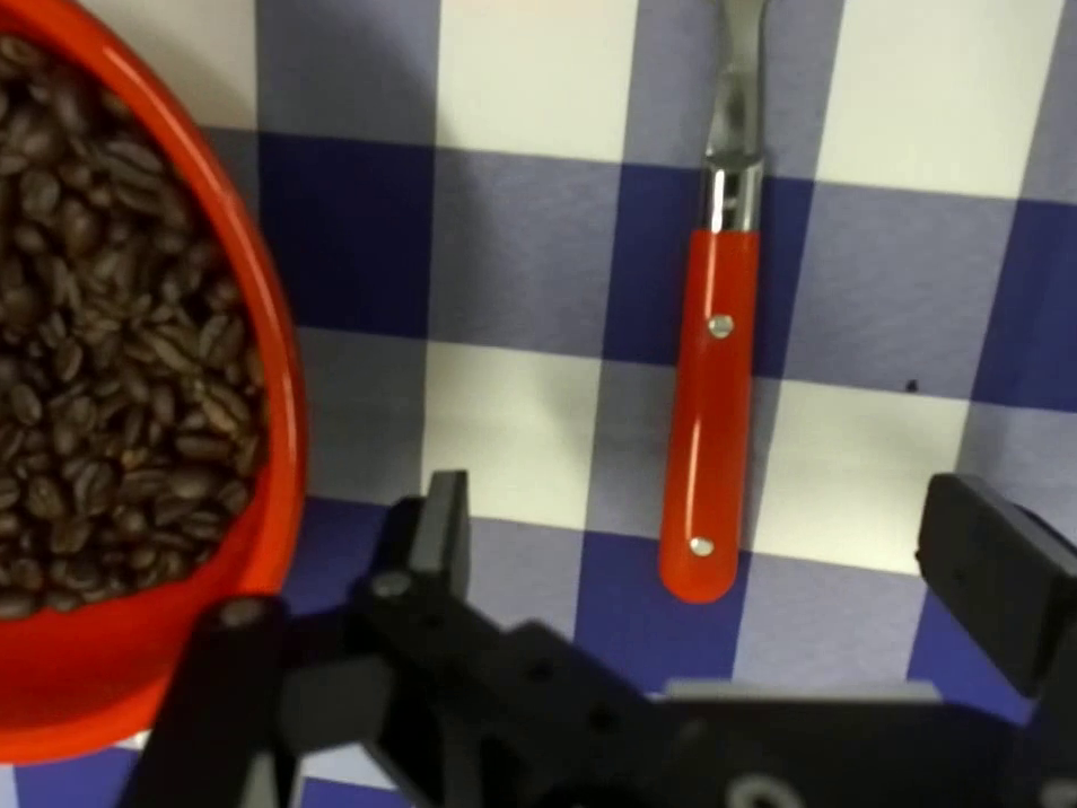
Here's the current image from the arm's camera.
Does the red handle have to move left or right to be centred horizontally in the picture?
left

Does the red handle span more than 4 cm in width?
no

